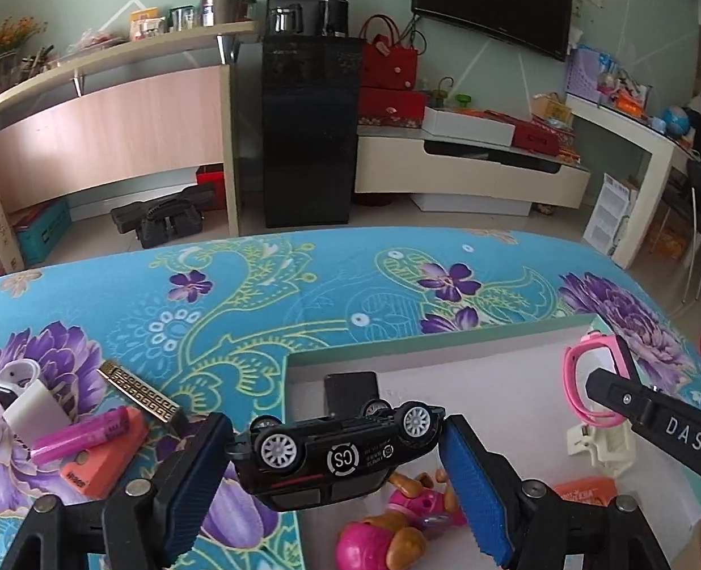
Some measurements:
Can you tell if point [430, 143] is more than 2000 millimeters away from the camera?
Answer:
nope
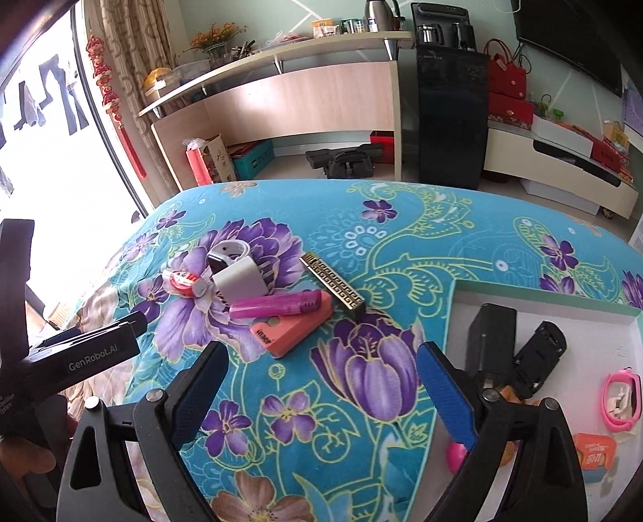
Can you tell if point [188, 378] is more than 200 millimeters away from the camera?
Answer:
nope
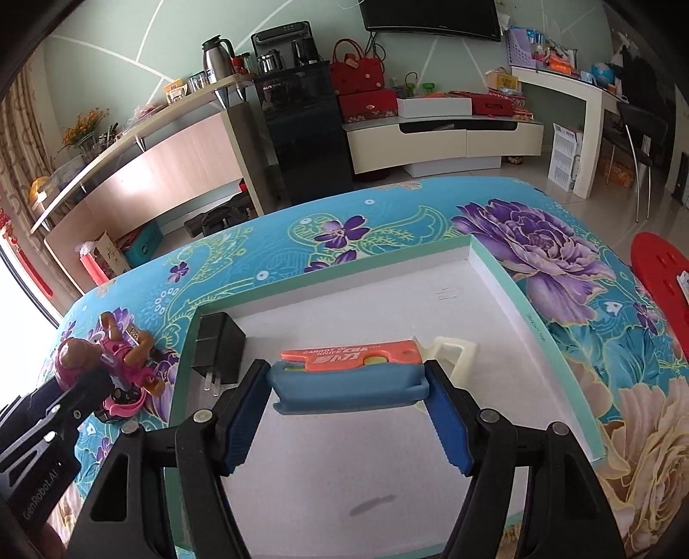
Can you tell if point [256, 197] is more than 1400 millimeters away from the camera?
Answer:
nope
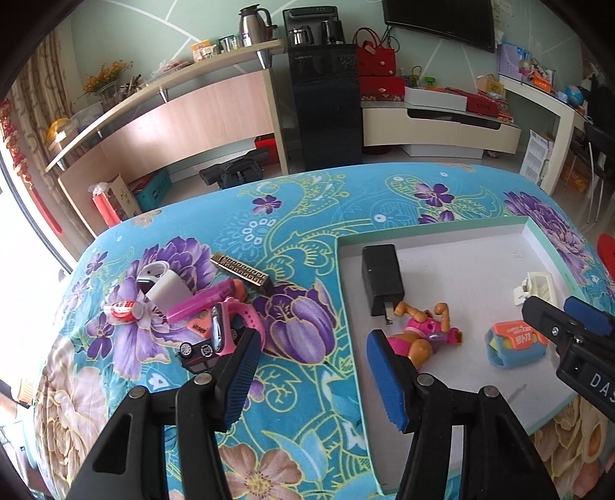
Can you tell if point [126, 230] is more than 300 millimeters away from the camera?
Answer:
yep
